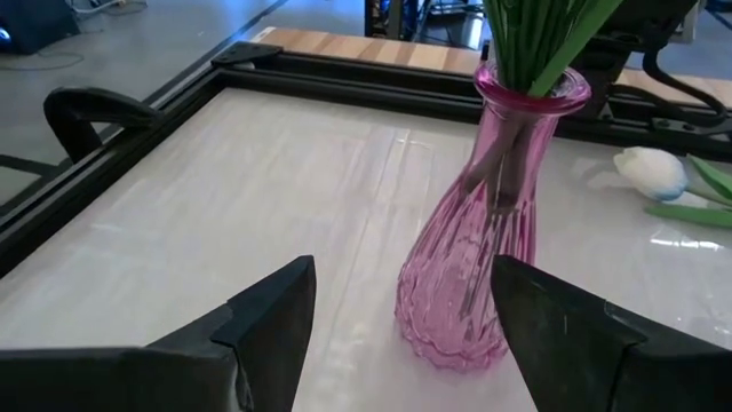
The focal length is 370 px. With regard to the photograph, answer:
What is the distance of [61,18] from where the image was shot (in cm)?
252.5

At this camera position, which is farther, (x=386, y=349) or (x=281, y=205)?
(x=281, y=205)

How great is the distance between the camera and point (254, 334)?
65 millimetres

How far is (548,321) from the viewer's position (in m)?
0.078

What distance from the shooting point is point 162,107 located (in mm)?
337

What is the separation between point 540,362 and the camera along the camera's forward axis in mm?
82

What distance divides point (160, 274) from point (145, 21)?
3364mm

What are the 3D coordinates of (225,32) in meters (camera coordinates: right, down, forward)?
(-1.027, -1.274, 2.637)

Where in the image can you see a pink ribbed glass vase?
[480, 263]

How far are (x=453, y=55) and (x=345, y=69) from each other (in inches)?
5.88

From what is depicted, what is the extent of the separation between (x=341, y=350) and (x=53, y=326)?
161 millimetres

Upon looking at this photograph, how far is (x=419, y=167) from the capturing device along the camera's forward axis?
1.015ft

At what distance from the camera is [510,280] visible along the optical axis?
3.70 inches

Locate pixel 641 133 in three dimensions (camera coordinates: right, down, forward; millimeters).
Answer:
(234, -66, 315)

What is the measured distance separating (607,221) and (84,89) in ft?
1.377

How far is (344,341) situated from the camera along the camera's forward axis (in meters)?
0.201

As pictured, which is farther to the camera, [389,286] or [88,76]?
[88,76]
